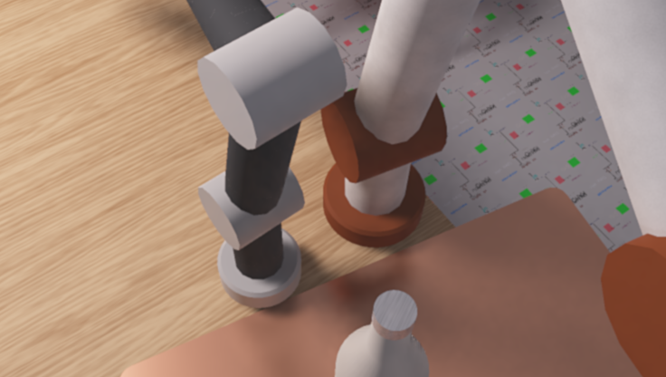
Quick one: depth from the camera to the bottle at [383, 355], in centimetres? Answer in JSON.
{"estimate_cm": 55.6}
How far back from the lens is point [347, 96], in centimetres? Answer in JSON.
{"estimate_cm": 75.6}
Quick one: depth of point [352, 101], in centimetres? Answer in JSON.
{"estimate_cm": 74.7}
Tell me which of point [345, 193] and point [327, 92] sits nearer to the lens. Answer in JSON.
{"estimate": "point [327, 92]"}
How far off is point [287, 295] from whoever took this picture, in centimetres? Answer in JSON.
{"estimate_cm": 84.4}
